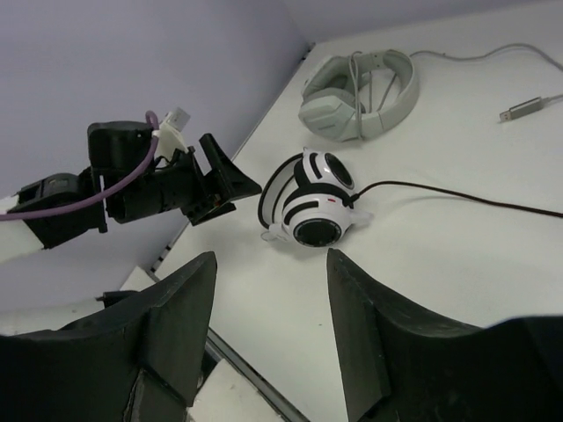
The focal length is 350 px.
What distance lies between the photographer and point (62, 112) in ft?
2.103

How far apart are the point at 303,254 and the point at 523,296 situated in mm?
288

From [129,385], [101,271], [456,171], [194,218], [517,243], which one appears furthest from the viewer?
[101,271]

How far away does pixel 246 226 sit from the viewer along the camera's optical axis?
2.146 ft

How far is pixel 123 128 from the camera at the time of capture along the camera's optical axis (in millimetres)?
386

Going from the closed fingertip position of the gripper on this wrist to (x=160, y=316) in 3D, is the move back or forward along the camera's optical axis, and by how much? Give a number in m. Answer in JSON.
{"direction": "back", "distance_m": 0.066}

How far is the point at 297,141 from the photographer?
2.312 ft

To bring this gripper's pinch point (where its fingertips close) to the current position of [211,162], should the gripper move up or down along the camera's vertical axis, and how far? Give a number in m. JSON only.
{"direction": "up", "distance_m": 0.090}

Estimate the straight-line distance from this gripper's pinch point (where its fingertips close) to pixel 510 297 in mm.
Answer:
316

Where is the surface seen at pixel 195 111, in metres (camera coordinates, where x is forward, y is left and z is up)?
(0.800, 0.202, 0.236)

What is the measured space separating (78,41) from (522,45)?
743mm

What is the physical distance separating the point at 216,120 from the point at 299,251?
445 mm

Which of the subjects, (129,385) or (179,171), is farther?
(179,171)

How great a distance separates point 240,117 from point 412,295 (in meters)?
0.633

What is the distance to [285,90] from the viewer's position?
846 mm

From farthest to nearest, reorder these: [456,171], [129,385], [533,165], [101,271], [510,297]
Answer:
[101,271] → [456,171] → [533,165] → [510,297] → [129,385]

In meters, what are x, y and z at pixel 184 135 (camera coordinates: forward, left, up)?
(0.797, 0.227, 0.179)

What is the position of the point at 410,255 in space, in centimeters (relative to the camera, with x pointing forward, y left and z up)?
(43.6, -16.0, -5.3)

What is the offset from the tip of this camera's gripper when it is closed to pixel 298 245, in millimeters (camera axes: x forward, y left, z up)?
(405, -30, -32)

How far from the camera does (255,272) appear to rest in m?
0.578

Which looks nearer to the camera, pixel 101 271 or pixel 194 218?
pixel 194 218

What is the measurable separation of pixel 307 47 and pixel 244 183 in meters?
0.625

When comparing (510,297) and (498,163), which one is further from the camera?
(498,163)

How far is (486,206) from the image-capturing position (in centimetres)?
41.3

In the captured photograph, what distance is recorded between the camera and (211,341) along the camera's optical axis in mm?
553

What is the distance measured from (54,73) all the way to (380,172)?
0.599 meters

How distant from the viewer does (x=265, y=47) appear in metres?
0.873
